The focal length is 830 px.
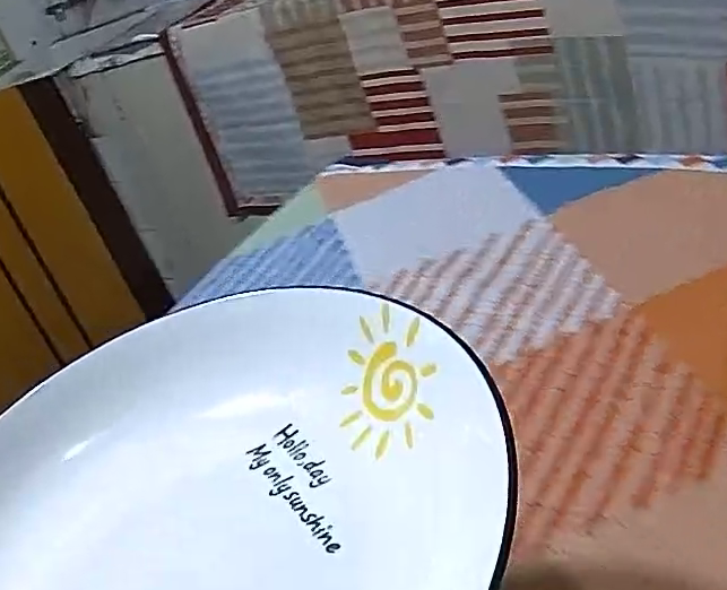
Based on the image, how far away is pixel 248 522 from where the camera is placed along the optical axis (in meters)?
0.20

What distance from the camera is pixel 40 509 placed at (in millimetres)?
231

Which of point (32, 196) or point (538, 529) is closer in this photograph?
point (538, 529)

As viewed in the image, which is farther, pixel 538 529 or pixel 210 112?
pixel 210 112

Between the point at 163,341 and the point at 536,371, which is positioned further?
the point at 536,371

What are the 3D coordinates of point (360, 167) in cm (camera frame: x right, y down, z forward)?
(-0.3, -10.7, 69.9)

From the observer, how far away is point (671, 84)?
47.79 inches

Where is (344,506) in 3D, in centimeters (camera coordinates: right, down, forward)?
(-0.5, 5.0, 19.4)

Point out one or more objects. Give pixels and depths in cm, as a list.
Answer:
- checked tablecloth [720,323]: 39.1 cm

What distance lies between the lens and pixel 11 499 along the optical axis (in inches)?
9.15

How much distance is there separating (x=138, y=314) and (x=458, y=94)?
2.784 ft

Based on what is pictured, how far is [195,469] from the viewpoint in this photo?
22.6cm

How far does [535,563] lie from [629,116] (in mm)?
1113

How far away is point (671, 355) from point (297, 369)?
0.23 meters

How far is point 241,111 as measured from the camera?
5.540 ft

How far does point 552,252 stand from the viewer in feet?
1.61

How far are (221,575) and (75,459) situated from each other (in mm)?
70

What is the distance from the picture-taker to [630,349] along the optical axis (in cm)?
39.5
